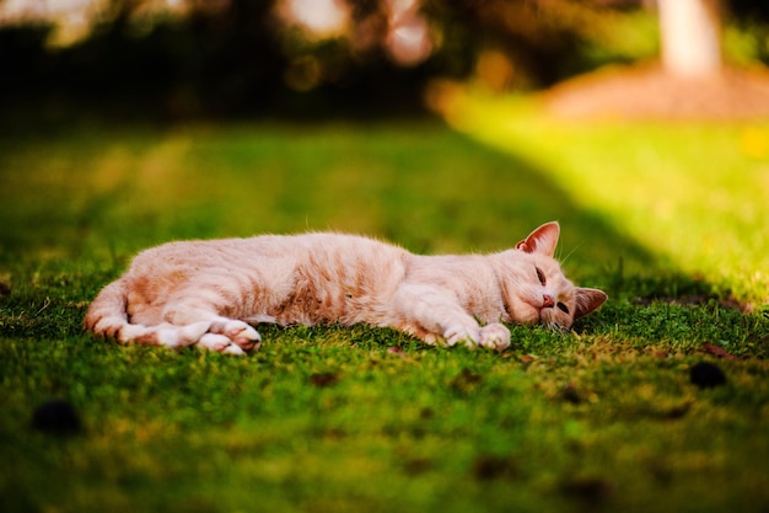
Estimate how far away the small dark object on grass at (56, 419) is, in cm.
228.1
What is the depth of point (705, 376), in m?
2.674
